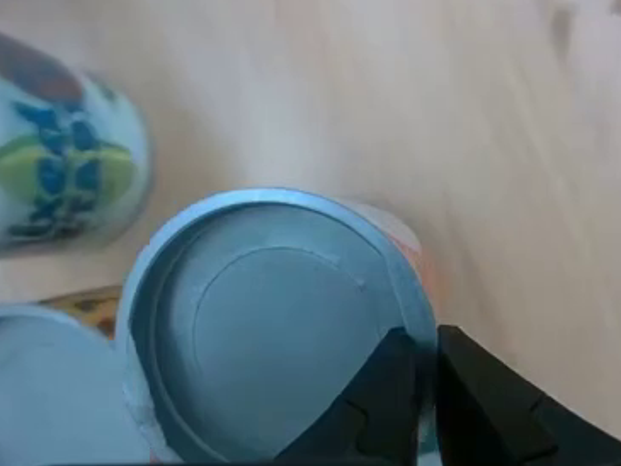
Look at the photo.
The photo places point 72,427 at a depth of 0.141 m.
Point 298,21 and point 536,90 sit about 0.077 m from each other.
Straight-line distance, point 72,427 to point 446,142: 0.129 m.
